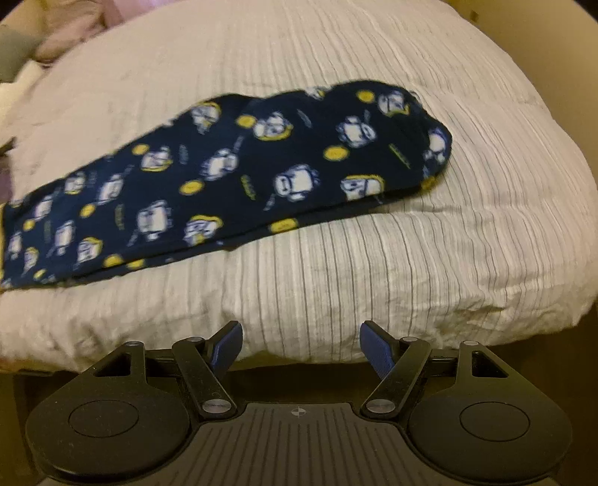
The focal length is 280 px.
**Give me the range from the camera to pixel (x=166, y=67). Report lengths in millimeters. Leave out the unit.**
550

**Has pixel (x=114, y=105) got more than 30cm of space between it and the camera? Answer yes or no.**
Yes.

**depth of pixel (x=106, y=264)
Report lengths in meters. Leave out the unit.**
0.325

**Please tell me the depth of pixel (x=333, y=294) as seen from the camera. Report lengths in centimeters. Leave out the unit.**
30.1

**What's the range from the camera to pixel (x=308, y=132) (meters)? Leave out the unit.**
0.361

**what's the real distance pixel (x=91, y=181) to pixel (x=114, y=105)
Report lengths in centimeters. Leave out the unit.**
31.3

